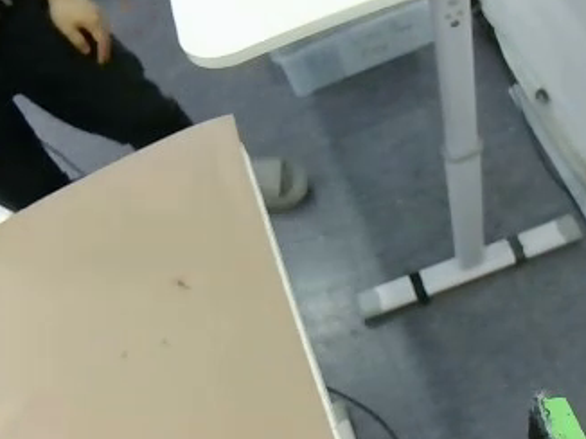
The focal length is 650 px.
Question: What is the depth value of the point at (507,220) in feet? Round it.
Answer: 5 ft.

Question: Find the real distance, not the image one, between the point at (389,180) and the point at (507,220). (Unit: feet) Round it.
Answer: 1 ft.

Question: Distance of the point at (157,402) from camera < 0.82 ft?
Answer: No.

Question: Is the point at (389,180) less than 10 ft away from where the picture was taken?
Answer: Yes.

